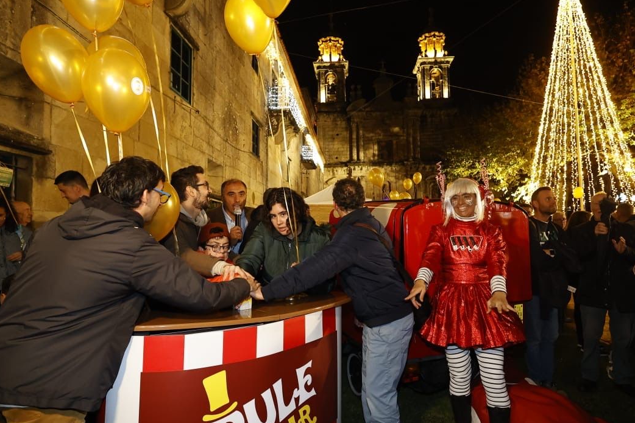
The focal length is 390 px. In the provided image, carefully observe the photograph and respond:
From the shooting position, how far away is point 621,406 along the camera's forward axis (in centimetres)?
371

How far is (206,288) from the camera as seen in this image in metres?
1.91

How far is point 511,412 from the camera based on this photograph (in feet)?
8.55

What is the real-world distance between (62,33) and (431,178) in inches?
1504

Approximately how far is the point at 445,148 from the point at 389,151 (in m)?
6.05

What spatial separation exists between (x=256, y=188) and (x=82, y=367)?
1194 centimetres

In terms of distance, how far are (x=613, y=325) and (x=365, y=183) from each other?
36733 mm

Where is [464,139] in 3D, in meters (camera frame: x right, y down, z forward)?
(12.15, -5.96, 31.60)

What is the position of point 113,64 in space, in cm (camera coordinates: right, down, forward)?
(-162, -118, 321)

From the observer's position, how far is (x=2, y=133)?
4501 millimetres

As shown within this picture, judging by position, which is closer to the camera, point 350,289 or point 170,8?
point 350,289

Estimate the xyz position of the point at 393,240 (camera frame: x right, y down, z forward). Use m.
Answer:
(0.81, 0.31, 4.04)

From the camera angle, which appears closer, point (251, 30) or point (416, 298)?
point (416, 298)

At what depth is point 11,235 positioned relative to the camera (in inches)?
161

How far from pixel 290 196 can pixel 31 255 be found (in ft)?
6.29

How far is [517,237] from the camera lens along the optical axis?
13.6 ft

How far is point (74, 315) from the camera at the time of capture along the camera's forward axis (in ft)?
5.57

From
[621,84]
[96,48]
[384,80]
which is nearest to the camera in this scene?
[96,48]

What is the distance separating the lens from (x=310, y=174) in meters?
33.6

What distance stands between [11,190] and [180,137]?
3.31 m

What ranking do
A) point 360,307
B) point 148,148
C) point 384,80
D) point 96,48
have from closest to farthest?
point 360,307
point 96,48
point 148,148
point 384,80

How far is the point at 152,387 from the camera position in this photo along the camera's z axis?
1.86m
